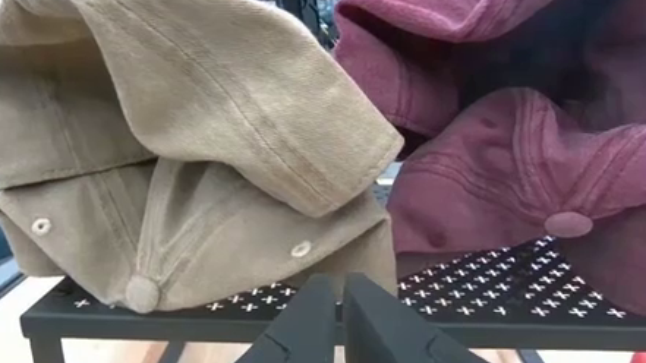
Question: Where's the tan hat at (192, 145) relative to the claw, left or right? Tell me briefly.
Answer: Left, judging by the image.

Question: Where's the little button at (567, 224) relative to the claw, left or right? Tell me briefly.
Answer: Right, judging by the image.

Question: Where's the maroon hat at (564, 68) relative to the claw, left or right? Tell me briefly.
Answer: Right, judging by the image.

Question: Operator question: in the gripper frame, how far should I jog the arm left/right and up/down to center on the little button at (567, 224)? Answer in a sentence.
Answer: You'd move 4.7 in right and 1.2 in down.

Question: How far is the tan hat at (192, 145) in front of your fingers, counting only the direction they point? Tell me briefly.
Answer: Close to 3.6 in.

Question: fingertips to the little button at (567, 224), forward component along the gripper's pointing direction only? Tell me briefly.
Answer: 4.6 in forward.

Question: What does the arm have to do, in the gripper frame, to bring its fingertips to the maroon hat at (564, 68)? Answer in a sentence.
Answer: Go 5.4 in right, 1.5 in up and 7.0 in forward.

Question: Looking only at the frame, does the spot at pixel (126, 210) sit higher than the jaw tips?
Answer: Yes.

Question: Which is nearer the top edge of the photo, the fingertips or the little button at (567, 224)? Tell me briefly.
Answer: The little button at (567, 224) is nearer the top of the photo than the fingertips.

